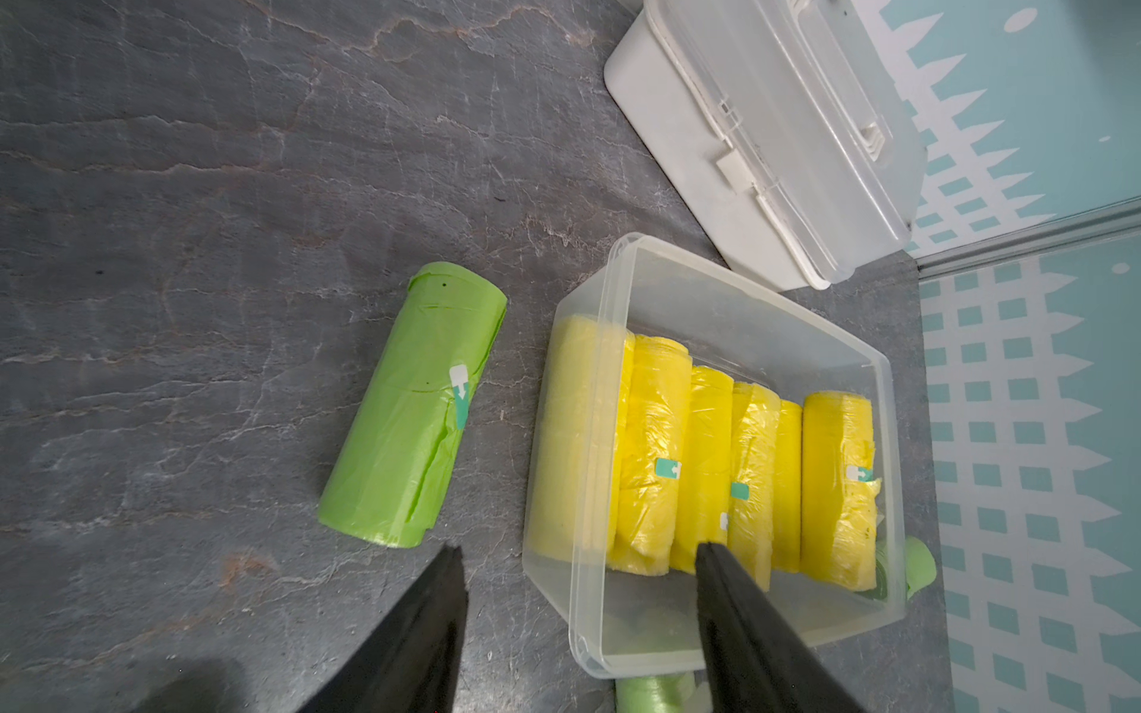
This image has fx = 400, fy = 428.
Horizontal move in the image needed to bring the green roll located at (x=390, y=479) to the storage box located at (x=711, y=313): right.
Sliding the storage box located at (x=711, y=313) over to the green roll located at (x=390, y=479) would move it in the image in this vertical direction: down.
The slim yellow roll located at (x=841, y=483), when compared with the green roll located at (x=390, y=479) in the photo, sits on the right.
